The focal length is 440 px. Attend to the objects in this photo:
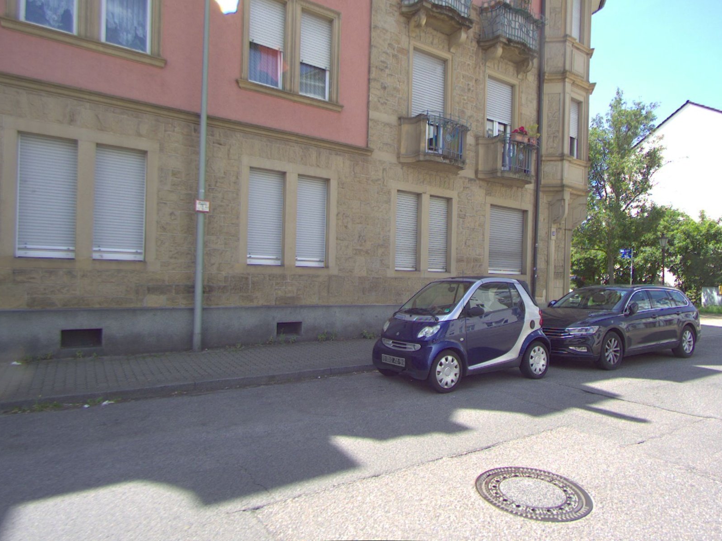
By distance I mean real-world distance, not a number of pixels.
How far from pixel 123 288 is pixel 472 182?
8.42m

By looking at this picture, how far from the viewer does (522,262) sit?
1289 centimetres

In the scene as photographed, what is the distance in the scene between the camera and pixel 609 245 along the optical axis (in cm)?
2325

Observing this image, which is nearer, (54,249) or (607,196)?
(54,249)

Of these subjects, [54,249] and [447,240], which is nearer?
[54,249]

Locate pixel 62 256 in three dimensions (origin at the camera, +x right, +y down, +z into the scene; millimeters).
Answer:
(-4796, -220, 7315)

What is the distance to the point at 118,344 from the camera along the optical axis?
747 centimetres

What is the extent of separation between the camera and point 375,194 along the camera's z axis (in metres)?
10.1

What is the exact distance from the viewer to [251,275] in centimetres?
867

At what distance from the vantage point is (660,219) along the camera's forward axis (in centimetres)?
2712

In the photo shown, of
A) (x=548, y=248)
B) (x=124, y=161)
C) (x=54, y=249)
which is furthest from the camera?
(x=548, y=248)

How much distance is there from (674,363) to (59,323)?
10711 mm

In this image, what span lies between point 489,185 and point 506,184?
0.70 m

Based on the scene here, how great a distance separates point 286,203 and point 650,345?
7.77 meters

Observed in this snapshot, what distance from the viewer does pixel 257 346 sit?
8529 millimetres

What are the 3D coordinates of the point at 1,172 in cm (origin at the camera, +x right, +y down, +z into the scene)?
(-531, -139, 675)

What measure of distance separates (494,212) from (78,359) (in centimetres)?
1019

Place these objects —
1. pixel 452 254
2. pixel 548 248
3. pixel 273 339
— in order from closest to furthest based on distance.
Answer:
pixel 273 339 < pixel 452 254 < pixel 548 248

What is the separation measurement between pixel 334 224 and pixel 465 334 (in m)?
4.43

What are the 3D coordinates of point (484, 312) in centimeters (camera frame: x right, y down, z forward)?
(199, 65, 710)

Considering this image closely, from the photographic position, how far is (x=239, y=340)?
8516 millimetres

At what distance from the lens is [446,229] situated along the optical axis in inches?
448

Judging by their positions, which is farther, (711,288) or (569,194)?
(711,288)
